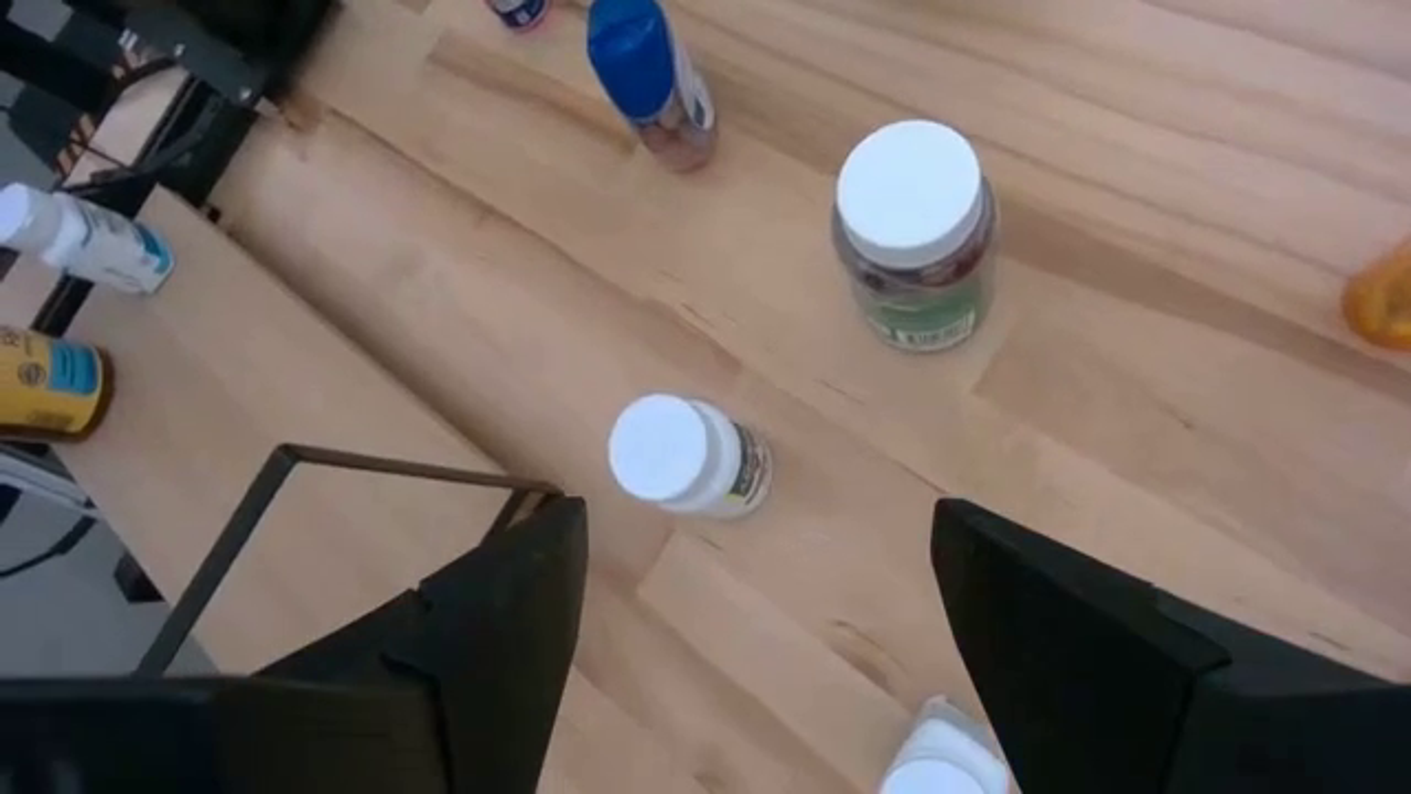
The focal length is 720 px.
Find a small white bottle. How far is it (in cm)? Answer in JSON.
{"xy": [684, 459], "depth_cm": 28.5}
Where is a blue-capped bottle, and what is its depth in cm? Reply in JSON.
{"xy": [640, 67], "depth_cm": 34.3}
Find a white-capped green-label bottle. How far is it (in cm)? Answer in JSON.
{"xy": [907, 232], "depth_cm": 24.9}
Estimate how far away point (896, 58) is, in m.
0.391
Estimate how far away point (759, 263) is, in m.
0.394
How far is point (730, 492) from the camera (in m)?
0.320
